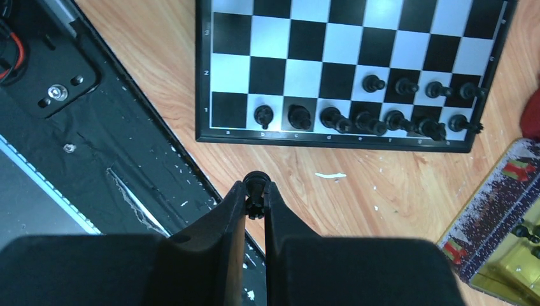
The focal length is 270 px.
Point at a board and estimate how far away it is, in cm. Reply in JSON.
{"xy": [291, 52], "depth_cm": 23.3}
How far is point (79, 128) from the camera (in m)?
0.25
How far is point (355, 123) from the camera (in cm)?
25.4
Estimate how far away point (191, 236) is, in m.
0.07
